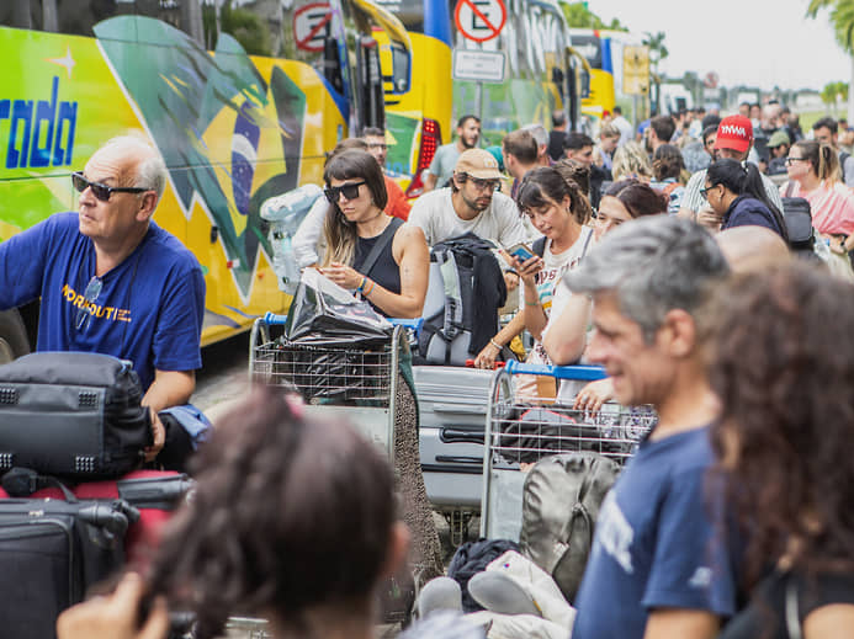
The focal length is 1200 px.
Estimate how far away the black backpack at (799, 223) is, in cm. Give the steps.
Edge pixels: (795, 197), (805, 256)
Real size ~ 37.4 cm
Size in the image = sqrt((805 - 795)**2 + (256 - 197)**2) = 60 px
Distance from the camera = focal length * real size / size in the image = 1200 * 37.4 / 60 = 748.0 cm
